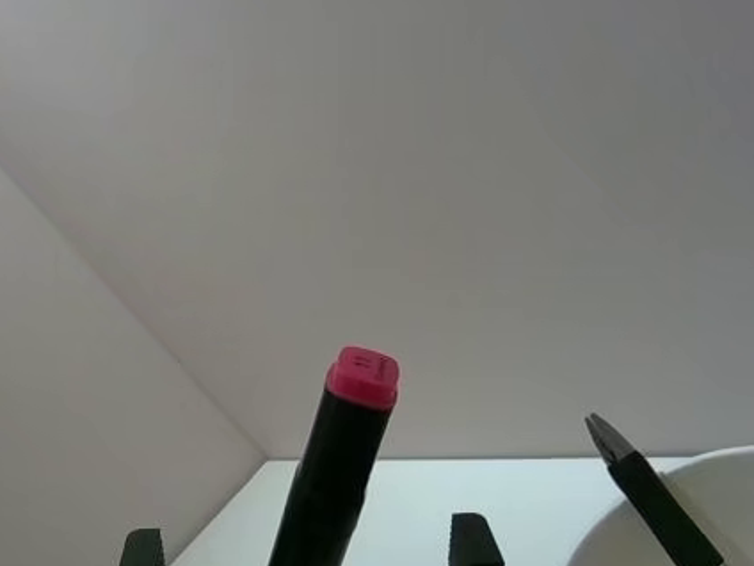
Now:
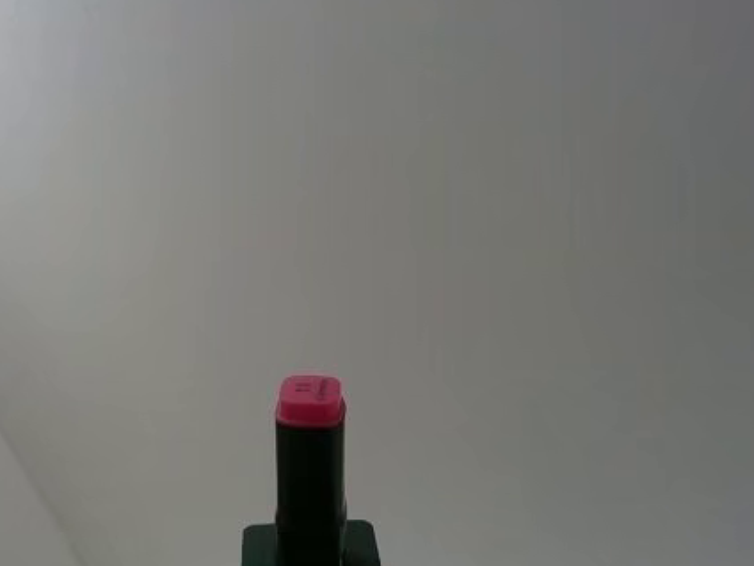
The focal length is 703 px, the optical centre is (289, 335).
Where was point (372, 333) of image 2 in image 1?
[452, 6]
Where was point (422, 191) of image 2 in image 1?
out of view
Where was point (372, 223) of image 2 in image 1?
out of view
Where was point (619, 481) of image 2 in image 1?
out of view
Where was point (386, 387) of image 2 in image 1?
[481, 81]
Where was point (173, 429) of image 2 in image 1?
[248, 216]
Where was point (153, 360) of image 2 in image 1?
[208, 136]
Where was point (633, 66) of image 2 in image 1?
out of view
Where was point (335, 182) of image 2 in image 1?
out of view
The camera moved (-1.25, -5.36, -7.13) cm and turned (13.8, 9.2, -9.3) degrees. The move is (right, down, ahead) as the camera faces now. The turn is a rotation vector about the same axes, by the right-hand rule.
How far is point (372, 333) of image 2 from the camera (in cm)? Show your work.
In image 1: (452, 6)
Lens distortion: small
Corrected for the turn = (452, 6) rotated by (-13.8, -9.2, 9.3) degrees = (362, 218)
Disparity in y = 218 − 333 = -115 px
Pixels from centre = 218 − 335 = -117 px
Depth = (focal length × move down − pixels from centre × move ahead) ÷ disparity = (703 × (-5.36) − (-117) × (-7.13)) ÷ (-115) = (-3768.08 − 834.21) ÷ (-115) = -4602.29 ÷ (-115) = 40.0 cm
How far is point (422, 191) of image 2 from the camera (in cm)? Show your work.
In image 1: out of view, so can't triangulate
Depth by eye ≈ 32.9 cm
